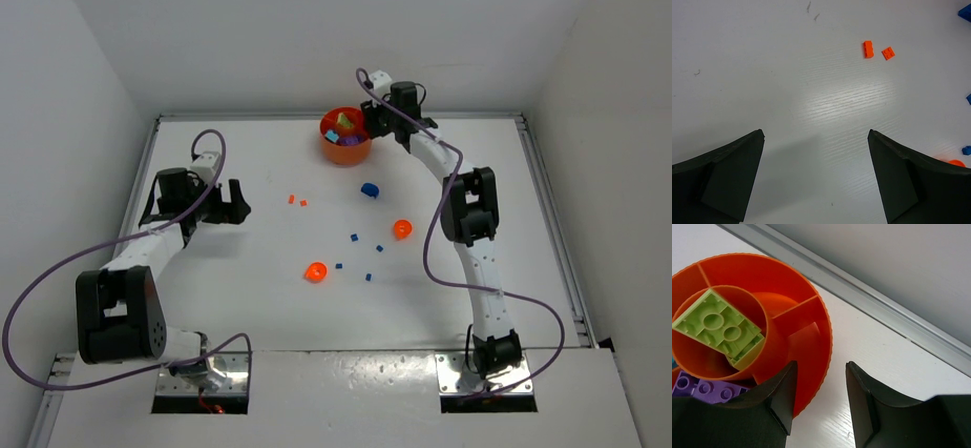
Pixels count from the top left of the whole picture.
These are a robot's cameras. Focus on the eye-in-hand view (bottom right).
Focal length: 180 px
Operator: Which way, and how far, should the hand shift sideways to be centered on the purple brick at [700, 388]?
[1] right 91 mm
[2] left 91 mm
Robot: 2
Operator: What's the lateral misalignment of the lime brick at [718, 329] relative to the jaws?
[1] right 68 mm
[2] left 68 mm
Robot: 2
